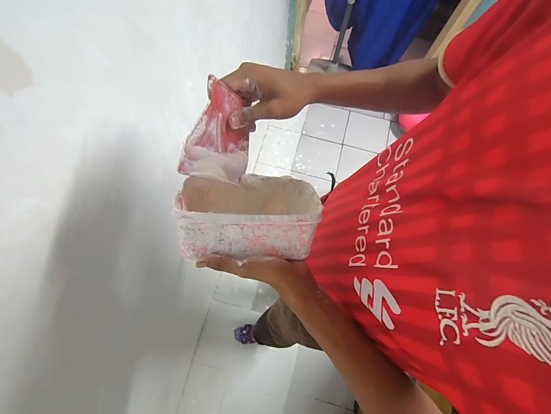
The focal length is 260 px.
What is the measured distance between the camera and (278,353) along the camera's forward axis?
138.2 cm

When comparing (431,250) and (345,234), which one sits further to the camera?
(345,234)

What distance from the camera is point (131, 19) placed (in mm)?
1246

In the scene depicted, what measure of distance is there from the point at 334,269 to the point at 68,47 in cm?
156.6

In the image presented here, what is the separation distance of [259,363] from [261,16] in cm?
195.1

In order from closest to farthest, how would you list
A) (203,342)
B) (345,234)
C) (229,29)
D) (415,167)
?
(415,167) → (345,234) → (203,342) → (229,29)

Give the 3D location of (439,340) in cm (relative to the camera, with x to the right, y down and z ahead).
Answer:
(11.4, 9.2, 18.1)

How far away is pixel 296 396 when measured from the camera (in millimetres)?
1258

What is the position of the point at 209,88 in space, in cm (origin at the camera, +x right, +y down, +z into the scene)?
(-6.7, -12.0, 26.5)

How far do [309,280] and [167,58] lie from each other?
1.70 m

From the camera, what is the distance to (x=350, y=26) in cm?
189.0

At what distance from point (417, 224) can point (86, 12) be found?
4.916ft

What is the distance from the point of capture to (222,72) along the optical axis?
172.9 cm

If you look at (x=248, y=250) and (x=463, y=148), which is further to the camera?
(x=248, y=250)

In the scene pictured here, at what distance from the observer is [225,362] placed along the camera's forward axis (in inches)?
52.44

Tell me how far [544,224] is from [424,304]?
93 millimetres

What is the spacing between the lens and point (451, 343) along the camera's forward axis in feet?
0.56

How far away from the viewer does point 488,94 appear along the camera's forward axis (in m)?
0.20

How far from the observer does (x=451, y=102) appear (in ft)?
0.81

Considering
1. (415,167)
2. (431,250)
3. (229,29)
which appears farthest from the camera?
(229,29)

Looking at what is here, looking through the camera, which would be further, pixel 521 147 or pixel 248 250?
pixel 248 250

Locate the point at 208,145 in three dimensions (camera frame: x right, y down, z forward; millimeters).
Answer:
(-74, -68, 289)

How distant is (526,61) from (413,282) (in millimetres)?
180
